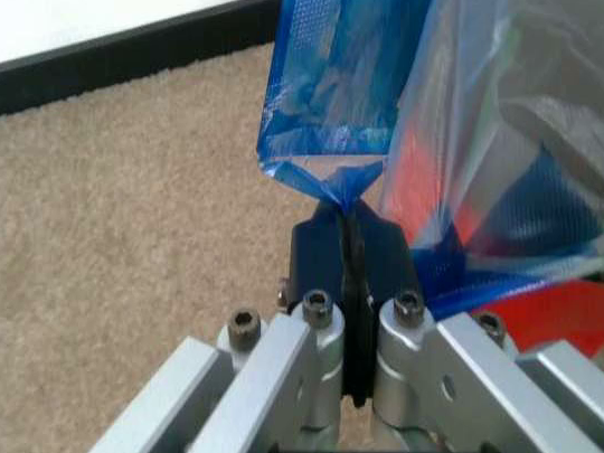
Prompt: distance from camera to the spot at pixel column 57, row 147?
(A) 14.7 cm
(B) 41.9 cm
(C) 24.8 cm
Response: B

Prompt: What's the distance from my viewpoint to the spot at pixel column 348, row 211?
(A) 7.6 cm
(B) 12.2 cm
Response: B

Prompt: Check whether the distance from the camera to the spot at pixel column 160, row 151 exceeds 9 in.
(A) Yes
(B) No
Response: A

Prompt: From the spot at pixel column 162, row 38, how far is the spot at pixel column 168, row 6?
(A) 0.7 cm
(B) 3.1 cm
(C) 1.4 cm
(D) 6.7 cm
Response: B

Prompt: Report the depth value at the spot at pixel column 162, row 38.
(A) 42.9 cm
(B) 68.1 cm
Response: A

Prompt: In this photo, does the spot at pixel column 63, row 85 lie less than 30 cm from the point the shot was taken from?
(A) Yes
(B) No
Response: B

